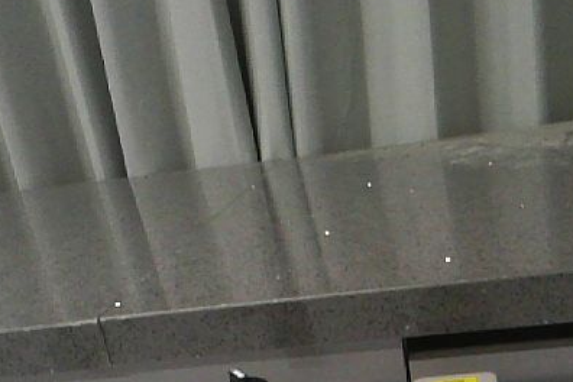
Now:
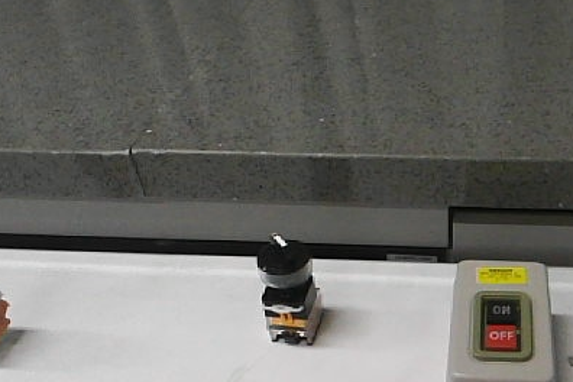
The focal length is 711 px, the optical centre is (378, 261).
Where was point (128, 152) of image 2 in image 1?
[96, 320]
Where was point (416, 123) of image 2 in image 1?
[363, 271]
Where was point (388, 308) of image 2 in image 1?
out of view
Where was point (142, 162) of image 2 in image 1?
[109, 329]
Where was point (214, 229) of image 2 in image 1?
out of view
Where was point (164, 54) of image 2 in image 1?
[136, 254]
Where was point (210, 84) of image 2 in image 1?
[177, 268]
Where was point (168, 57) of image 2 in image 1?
[140, 255]
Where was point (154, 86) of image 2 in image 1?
[125, 275]
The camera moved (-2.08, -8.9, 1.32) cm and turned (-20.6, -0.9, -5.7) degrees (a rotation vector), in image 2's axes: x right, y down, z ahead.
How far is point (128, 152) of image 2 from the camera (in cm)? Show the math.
Same point in image 1: (96, 320)
Lens distortion: small
With the camera's turn undone = (96, 320) rotated by (20.6, 0.9, 5.7) degrees = (106, 30)
Disparity in y = 30 - 152 = -122 px
Pixels from centre = 30 - 261 = -231 px
Depth = (focal length * move down - pixels from centre * move ahead) / disparity = (711 * (-8.9) - (-231) * 1.32) / (-122) = (-6327.9 - (-304.92)) / (-122) = -6022.98 / (-122) = 49.4 cm
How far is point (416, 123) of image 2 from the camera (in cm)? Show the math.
Same point in image 1: (363, 271)
Lens distortion: small
With the camera's turn undone = (363, 271) rotated by (20.6, 0.9, 5.7) degrees = (386, 4)
Disparity in y = 4 - 123 = -119 px
Pixels from centre = 4 - 261 = -257 px
Depth = (focal length * move down - pixels from centre * move ahead) / disparity = (711 * (-8.9) - (-257) * 1.32) / (-119) = (-6327.9 - (-339.24)) / (-119) = -5988.66 / (-119) = 50.3 cm
